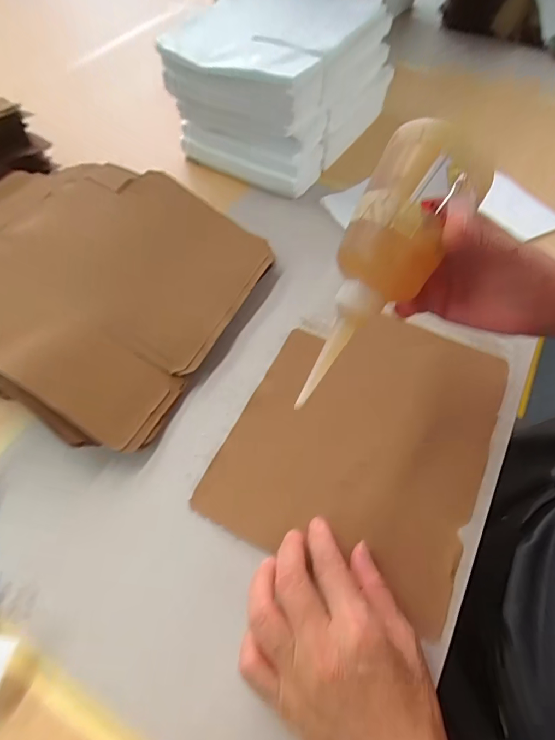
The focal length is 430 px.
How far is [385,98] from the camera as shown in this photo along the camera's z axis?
1.986 ft

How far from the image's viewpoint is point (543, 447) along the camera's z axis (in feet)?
1.486

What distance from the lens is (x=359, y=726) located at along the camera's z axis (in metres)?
0.218

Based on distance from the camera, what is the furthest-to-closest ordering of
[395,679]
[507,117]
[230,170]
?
[507,117]
[230,170]
[395,679]

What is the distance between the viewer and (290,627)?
9.61 inches

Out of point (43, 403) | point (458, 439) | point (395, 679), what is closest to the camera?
point (395, 679)

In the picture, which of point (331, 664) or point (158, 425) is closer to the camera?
point (331, 664)

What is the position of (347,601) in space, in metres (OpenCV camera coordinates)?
(0.039, 0.130, 0.242)

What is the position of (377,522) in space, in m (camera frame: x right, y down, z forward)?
(0.074, 0.113, 0.318)

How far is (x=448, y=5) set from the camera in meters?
0.759

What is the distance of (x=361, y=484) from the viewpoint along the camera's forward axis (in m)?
0.336

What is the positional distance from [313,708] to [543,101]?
3.104 ft

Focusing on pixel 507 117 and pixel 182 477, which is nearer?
pixel 182 477

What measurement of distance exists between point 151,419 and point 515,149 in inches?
33.12

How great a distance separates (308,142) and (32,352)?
35.6 centimetres

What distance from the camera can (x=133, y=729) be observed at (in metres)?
0.260

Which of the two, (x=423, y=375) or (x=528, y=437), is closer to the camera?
(x=423, y=375)

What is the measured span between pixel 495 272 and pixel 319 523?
20.2 centimetres

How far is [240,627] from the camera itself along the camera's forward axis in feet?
0.960

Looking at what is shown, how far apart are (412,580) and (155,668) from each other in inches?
7.00

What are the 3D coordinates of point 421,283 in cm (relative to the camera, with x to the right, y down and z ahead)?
(8.9, -5.4, 26.5)

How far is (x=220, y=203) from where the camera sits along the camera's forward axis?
599mm

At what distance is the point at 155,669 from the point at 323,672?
0.118 metres
